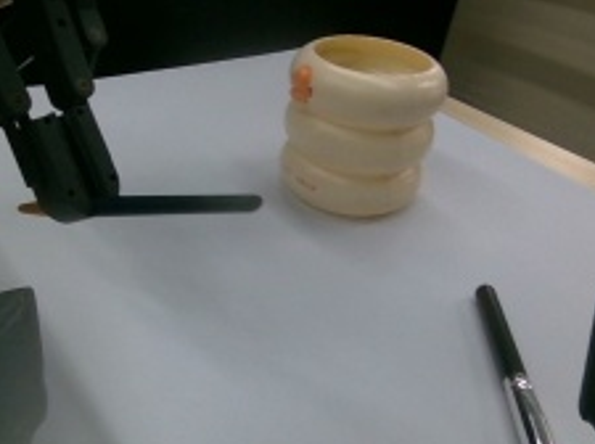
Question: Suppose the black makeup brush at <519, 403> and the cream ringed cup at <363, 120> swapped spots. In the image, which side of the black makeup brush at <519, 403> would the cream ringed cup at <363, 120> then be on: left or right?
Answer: Right

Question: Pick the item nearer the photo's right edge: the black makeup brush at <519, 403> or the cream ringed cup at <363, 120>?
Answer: The black makeup brush

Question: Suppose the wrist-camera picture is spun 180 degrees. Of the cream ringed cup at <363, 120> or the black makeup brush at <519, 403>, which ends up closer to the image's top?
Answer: The black makeup brush

